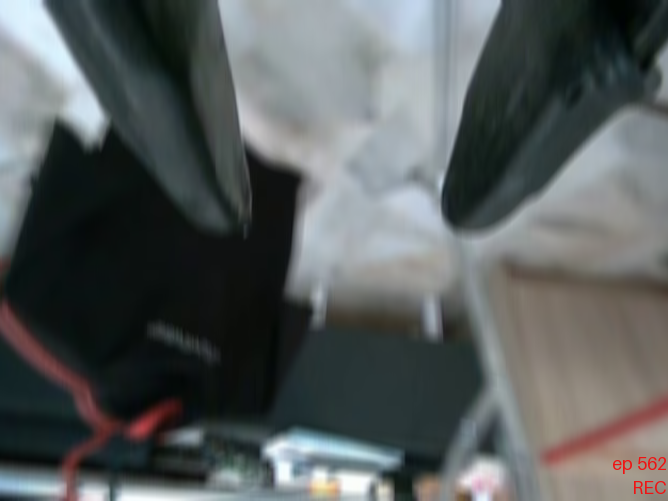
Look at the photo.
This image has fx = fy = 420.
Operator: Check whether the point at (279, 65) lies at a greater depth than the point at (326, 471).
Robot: No.
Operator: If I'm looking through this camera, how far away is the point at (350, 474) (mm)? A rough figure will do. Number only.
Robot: 1091
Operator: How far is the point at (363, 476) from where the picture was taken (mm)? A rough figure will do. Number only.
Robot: 1091
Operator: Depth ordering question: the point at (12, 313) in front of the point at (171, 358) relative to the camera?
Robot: Yes.
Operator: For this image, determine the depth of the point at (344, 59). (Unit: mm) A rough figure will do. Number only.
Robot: 873
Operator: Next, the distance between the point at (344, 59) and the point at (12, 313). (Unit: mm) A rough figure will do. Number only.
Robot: 724
